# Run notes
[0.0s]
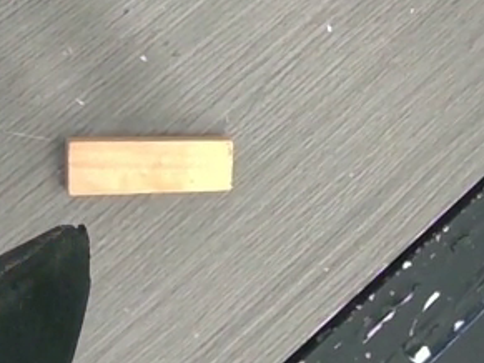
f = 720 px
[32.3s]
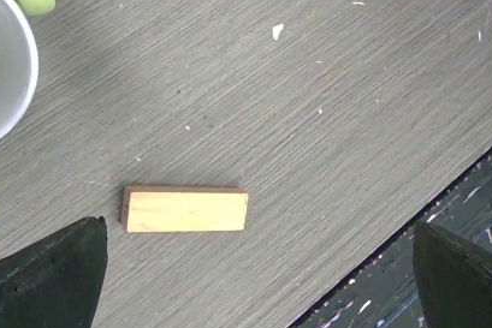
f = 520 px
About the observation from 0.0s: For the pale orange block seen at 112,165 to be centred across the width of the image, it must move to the right.
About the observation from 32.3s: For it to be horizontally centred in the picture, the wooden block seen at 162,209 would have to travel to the right.
